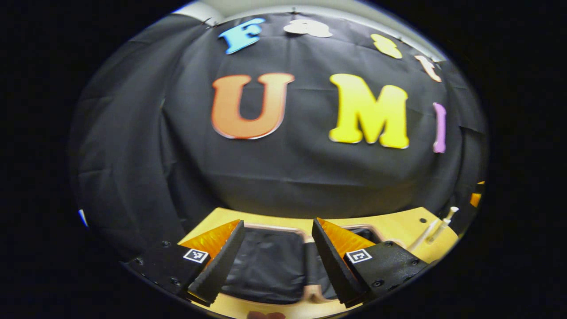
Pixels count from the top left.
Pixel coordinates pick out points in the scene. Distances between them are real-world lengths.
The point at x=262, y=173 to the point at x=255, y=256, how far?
30.1cm

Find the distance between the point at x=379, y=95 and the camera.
37.9cm

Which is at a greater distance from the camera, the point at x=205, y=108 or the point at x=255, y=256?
the point at x=205, y=108

